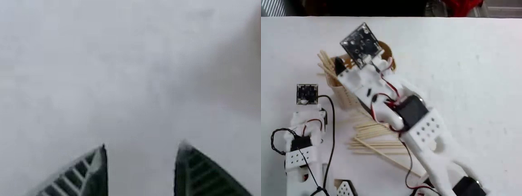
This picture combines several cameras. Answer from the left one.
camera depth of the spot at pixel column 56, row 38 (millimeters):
196
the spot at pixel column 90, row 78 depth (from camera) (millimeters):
190
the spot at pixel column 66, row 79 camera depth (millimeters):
191
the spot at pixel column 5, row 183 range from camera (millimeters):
184
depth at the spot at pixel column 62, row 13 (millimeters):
199
